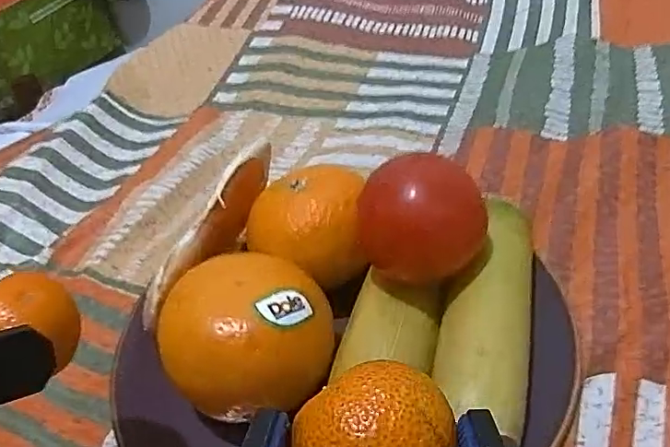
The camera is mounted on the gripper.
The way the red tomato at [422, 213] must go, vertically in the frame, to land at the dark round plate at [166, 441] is down.
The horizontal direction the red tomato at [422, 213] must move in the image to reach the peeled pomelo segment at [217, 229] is left.
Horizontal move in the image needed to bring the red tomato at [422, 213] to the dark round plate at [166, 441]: left.
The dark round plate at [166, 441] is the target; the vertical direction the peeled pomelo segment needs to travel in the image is down.
